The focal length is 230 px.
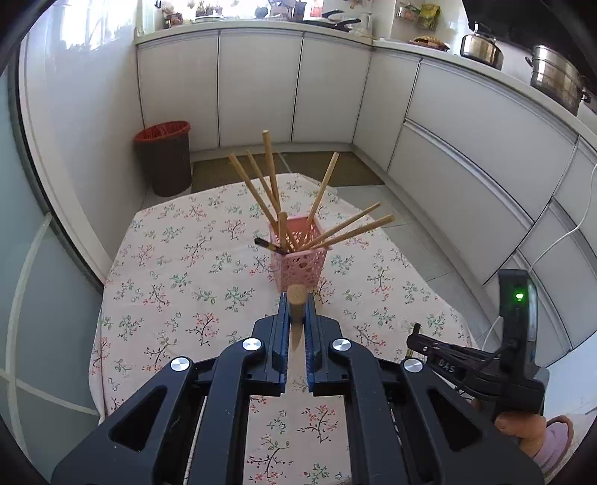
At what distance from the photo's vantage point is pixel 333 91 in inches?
41.75

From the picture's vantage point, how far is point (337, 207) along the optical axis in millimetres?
559

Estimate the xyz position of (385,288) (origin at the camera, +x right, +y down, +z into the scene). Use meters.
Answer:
(0.164, 0.082, 0.406)

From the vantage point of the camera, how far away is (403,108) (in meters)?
0.86

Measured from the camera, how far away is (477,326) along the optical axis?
0.63m

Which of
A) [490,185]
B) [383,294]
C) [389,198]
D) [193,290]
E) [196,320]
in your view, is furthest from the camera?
[389,198]

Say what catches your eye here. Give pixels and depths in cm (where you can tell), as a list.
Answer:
- pink perforated holder (301, 257): 32.1 cm
- red liner (163, 131): 86.9 cm
- wooden chopstick (296, 298)
- floral tablecloth (186, 283): 36.8 cm

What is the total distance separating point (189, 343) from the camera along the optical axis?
29.6 cm

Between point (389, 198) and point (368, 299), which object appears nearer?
point (368, 299)

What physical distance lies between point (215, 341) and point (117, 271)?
26.3 cm

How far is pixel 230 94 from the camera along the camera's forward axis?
3.043ft

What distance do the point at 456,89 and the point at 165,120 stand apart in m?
1.31

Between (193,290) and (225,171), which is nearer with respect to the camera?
(193,290)

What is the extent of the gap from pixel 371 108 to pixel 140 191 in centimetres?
127.5

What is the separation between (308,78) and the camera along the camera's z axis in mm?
968

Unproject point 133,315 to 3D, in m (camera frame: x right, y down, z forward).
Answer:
(-0.283, 0.121, 0.306)

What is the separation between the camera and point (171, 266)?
38.7cm

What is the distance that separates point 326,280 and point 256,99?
1.02 metres
